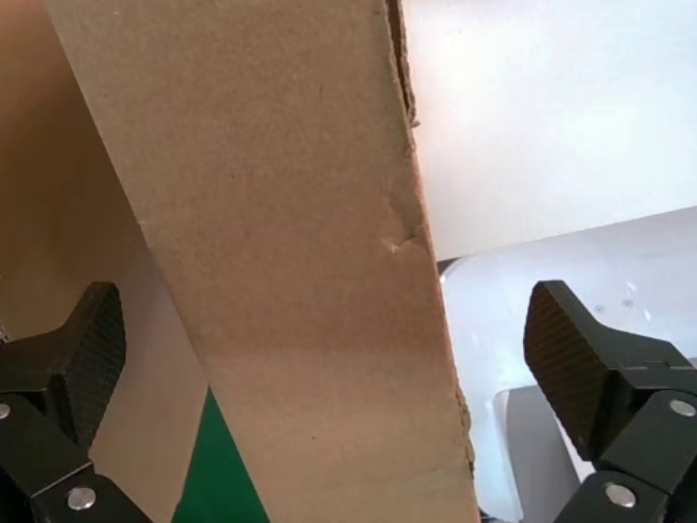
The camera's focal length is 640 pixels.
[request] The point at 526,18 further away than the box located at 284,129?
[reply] yep
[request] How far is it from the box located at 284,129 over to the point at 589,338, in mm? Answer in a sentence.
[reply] The direct distance between the box located at 284,129 and the point at 589,338 works out to 75 mm.
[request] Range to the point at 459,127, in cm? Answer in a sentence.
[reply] From the lens, the point at 459,127 is about 35.7 cm away.
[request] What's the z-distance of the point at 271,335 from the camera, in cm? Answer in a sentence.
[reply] The camera sees the point at 271,335 at a depth of 12.9 cm.
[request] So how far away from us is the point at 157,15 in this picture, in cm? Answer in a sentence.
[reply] In camera coordinates, the point at 157,15 has a depth of 9.9 cm.
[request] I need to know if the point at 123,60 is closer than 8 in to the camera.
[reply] yep
